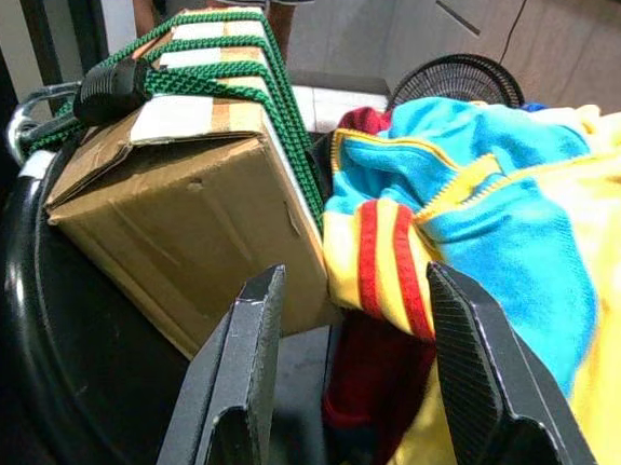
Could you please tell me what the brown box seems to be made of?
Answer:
Cardboard
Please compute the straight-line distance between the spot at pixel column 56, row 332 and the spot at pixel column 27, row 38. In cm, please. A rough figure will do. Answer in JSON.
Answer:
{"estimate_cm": 81}
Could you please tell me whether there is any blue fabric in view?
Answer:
Yes, there is.
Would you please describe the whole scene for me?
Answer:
Two dark gripper fingers reach in from the bottom of the view. On the left is a brown box with green cord wrapped over it, beside a glossy black surface, and on the right is a pile of soft fabric in blue, yellow and red. A round black grille and a floor can be seen in the background.
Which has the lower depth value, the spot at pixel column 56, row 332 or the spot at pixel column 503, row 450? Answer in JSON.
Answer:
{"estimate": "spot at pixel column 503, row 450"}
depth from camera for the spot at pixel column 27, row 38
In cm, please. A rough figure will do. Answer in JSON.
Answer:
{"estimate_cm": 78}
